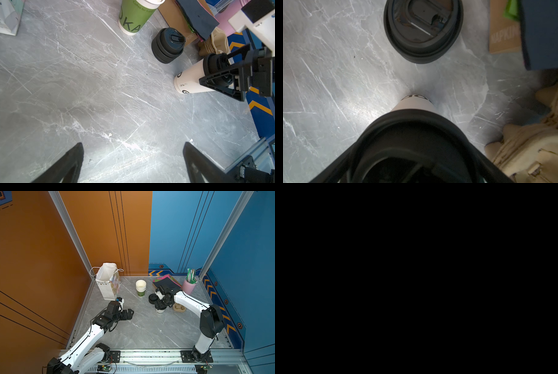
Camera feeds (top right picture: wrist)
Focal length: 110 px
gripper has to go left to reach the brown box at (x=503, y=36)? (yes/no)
No
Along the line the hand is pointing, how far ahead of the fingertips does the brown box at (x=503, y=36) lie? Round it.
~8 centimetres
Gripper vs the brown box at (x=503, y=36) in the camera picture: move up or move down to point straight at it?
Up
